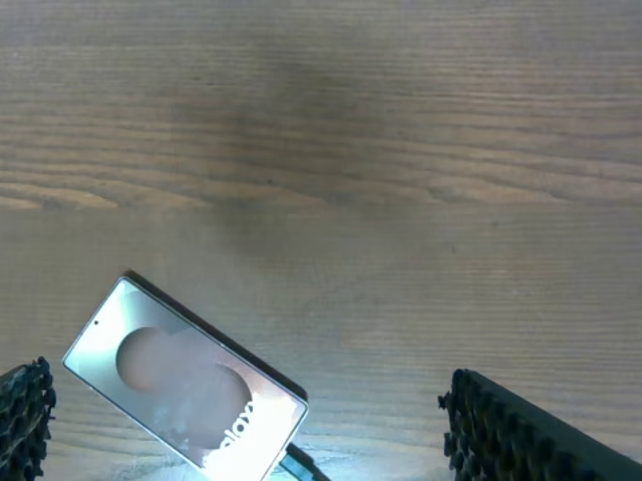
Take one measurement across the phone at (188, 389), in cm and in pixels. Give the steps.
Real size ≈ 16.3 cm
Edge pixels: (89, 321), (282, 455)
Size in pixels = sqrt((282 - 89)^2 + (455 - 321)^2) = 235 px
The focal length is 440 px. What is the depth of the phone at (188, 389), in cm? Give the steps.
Distance = focal length * real size / size in pixels = 440 * 16.3 / 235 = 30.5 cm
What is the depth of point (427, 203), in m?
0.33
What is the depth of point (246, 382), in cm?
29.9
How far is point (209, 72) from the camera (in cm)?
35.6
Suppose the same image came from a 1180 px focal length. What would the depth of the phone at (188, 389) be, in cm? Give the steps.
Distance = focal length * real size / size in pixels = 1180 * 16.3 / 235 = 81.8 cm
